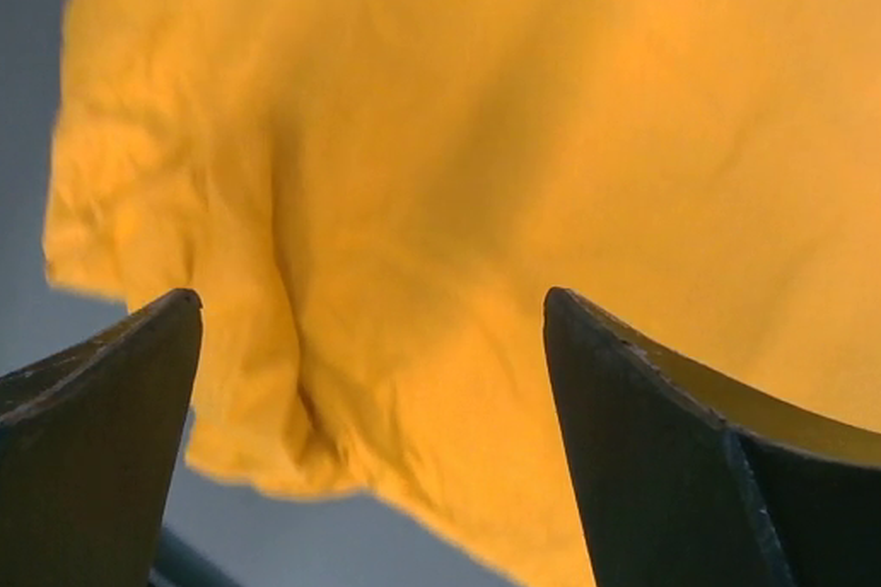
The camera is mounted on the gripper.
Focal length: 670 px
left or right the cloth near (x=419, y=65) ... Right.
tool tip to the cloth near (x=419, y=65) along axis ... 138 mm.
